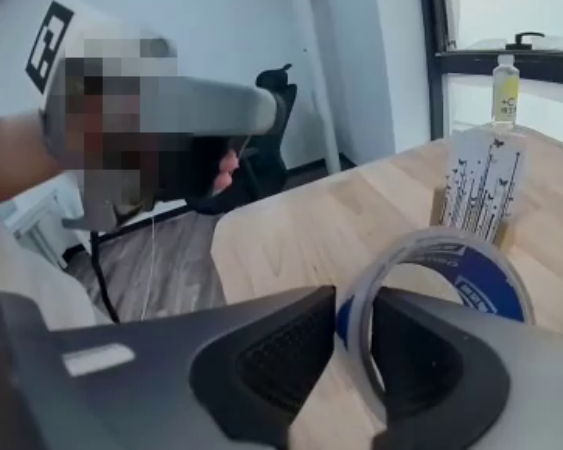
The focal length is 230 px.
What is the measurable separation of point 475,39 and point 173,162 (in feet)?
4.06

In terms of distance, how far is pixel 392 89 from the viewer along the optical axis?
90.0 centimetres

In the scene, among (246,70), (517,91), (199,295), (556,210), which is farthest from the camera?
(246,70)

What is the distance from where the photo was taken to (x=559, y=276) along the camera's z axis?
0.452 ft

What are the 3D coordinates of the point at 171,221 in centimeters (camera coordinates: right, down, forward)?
(-103.6, -0.4, 227.6)

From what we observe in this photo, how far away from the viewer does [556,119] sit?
0.38 m

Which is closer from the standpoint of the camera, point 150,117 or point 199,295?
point 150,117

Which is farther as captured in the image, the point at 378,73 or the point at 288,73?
the point at 288,73

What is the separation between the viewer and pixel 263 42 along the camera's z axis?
1551 millimetres

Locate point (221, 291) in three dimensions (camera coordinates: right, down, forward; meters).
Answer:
(-0.340, 0.376, 1.382)

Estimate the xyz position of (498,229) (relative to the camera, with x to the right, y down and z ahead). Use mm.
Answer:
(221, 17, 178)

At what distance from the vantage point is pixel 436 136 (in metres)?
1.02

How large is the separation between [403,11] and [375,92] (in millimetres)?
448

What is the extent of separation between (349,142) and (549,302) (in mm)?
1884

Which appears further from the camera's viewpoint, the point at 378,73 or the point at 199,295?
the point at 199,295

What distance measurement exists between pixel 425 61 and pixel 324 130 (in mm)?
937

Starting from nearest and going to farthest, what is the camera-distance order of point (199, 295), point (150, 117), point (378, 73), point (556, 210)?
point (150, 117)
point (556, 210)
point (378, 73)
point (199, 295)

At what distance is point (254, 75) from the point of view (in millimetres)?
1695

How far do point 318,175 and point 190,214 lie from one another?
124.7 centimetres

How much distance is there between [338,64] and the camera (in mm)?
1419

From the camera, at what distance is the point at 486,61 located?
1.771ft

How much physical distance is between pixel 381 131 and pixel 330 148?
2.069 feet

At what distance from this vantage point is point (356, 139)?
1.60 m
